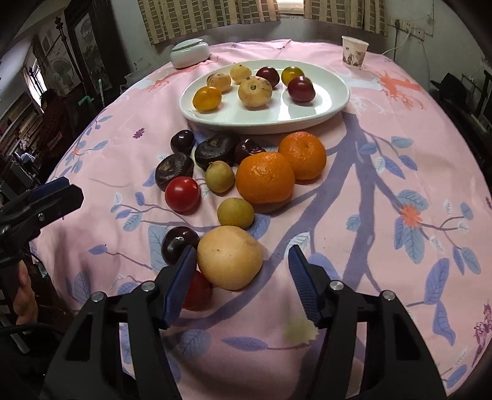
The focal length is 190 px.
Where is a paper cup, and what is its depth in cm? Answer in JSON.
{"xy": [351, 56], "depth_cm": 30.7}
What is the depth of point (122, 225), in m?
0.170
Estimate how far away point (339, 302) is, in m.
0.061
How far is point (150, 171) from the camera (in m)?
0.210
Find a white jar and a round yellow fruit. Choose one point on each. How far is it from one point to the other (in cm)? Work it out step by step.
White jar: at (192, 52), depth ≈ 44.6 cm
Round yellow fruit: at (229, 254), depth ≈ 11.3 cm
Offset across the image ≈ 52.8 cm
Depth offset = 44.6 − 11.3 = 33.3 cm
Total distance = √(offset across the image² + depth offset²) = √(52.8² + 33.3²) = 62.4 cm
